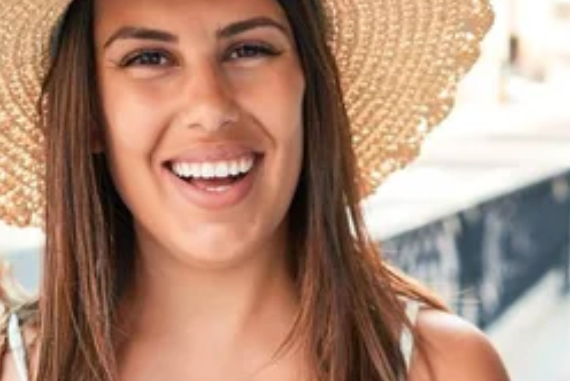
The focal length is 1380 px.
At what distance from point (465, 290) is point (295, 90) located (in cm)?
613

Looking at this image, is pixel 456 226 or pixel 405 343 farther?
pixel 456 226

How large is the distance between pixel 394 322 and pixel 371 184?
1.19 ft

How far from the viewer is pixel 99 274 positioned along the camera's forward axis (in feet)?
5.68

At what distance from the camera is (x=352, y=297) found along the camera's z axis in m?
1.70

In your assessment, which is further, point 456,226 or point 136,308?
point 456,226

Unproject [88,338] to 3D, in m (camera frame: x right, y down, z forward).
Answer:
(-0.24, 0.18, 1.71)

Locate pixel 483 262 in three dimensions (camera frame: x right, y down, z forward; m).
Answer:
(1.20, 0.44, 8.27)

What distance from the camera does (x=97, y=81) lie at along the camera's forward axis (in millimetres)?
1671

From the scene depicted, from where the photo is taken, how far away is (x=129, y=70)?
161 cm

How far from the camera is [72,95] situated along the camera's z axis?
167 centimetres

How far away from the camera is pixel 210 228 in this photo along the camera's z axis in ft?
5.20

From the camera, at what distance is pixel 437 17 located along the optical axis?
1.84 metres

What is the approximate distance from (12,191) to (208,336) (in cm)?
39

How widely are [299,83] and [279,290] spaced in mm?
286

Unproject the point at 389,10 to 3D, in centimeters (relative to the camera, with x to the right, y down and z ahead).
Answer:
(14, -23, 181)

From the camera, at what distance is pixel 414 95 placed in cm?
194

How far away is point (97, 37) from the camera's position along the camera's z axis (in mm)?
1653

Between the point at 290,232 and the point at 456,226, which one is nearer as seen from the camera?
the point at 290,232

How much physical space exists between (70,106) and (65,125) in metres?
0.02

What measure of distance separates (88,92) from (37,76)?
0.60 feet
